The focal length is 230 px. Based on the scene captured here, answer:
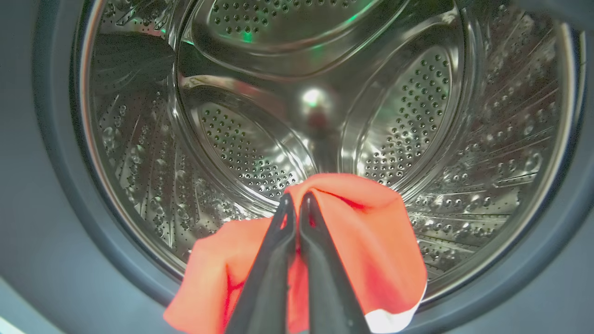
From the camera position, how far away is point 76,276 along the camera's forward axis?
14.1cm

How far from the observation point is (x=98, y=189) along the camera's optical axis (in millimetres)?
171

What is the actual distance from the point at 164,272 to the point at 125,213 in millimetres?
65

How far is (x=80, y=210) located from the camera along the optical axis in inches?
6.00

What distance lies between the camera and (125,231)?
19.3 cm

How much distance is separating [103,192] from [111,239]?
3.8cm

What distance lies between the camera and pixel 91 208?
162mm

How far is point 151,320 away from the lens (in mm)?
171

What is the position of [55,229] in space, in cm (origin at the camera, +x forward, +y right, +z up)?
(13.1, -14.8, -4.2)

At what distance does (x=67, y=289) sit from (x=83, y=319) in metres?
0.022

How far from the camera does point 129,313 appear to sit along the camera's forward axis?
6.41 inches

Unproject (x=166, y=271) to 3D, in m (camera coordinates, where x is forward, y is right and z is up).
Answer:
(0.210, -0.123, -0.103)

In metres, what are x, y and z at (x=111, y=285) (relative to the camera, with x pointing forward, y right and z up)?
(0.161, -0.137, -0.092)

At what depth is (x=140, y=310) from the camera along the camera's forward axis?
0.561 feet

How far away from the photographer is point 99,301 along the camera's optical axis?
149mm
